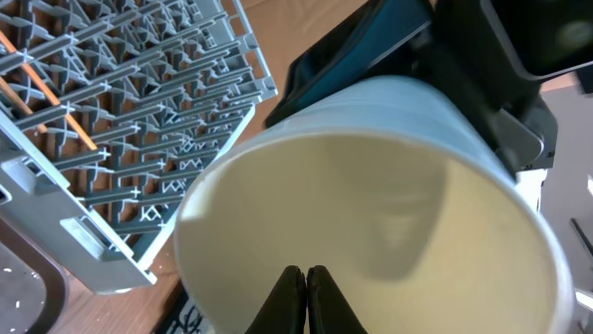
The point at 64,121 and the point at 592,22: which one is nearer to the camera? the point at 592,22
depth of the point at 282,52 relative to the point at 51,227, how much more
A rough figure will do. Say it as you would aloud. fifty-four centimetres
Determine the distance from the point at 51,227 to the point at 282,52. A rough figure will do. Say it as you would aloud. sixty-nine centimetres
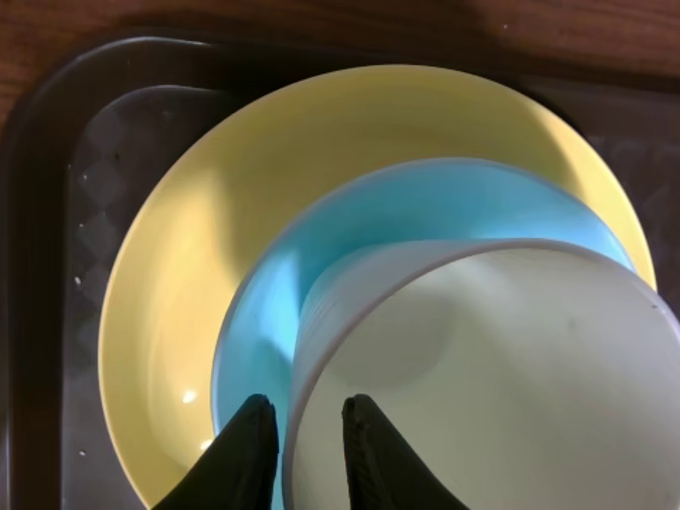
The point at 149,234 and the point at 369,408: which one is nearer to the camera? the point at 369,408
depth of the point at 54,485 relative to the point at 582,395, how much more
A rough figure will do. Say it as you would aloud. five centimetres
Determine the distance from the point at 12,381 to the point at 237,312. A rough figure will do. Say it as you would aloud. nine centimetres
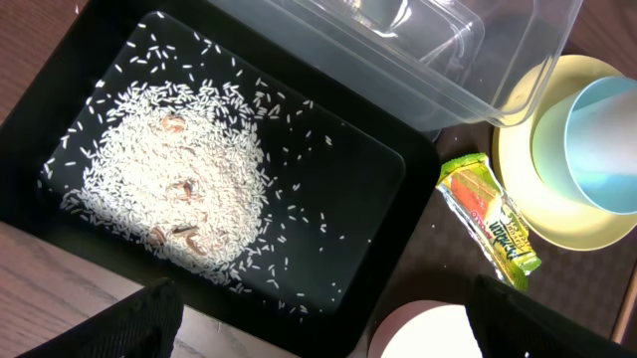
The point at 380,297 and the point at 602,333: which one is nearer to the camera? the point at 380,297
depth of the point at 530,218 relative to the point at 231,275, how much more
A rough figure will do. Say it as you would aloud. five centimetres
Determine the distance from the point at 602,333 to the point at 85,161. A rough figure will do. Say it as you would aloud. fifty centimetres
